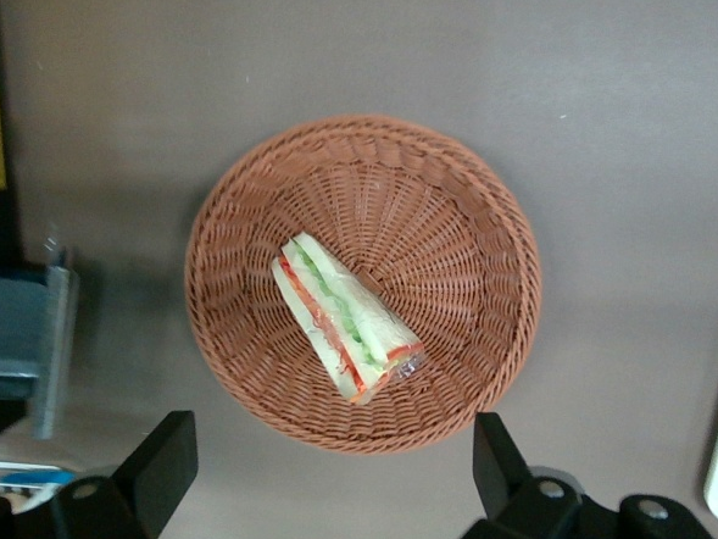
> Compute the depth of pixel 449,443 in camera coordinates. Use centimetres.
48 centimeters
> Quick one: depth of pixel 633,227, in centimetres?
41 centimeters
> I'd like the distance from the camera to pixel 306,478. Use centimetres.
51 centimeters
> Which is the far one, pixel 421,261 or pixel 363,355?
pixel 421,261
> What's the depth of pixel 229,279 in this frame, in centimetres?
43 centimeters
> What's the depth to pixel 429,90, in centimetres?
39 centimeters
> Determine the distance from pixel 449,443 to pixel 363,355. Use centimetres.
20 centimeters
